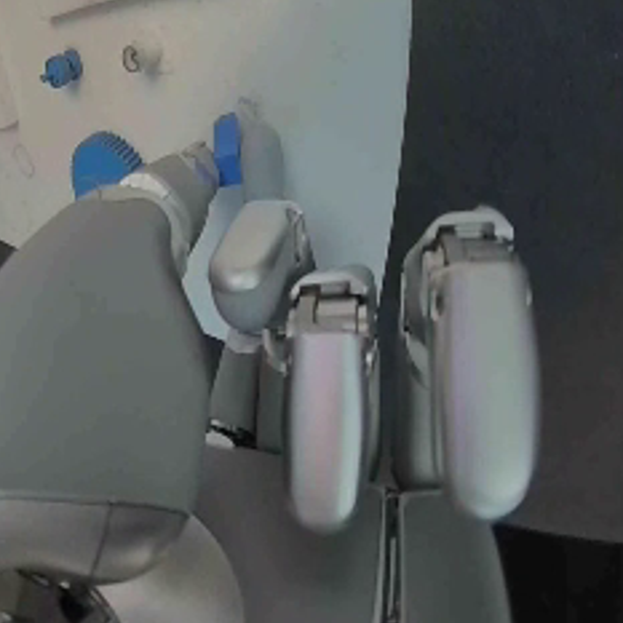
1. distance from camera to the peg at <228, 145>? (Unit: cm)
11.7 centimeters
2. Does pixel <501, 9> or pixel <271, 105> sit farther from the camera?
Pixel <271, 105>
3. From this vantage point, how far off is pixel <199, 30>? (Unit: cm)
11.5 centimeters
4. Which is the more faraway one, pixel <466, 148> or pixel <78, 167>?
Pixel <78, 167>
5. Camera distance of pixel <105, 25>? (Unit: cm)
12.0 centimeters
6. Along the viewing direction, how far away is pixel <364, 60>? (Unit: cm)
11.0 centimeters
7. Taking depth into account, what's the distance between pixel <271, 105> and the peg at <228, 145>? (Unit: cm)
2.3 centimeters
